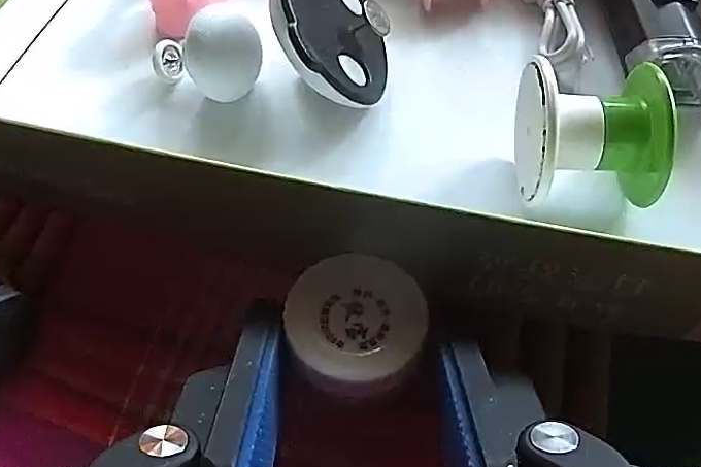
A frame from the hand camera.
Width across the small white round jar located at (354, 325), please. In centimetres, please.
Something like 2.6 cm.
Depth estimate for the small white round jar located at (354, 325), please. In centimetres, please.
Somewhere near 11.1 cm.
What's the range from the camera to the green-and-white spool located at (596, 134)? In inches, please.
Around 5.0 in.
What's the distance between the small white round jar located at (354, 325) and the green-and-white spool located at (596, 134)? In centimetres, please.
Looks like 6.4 cm.
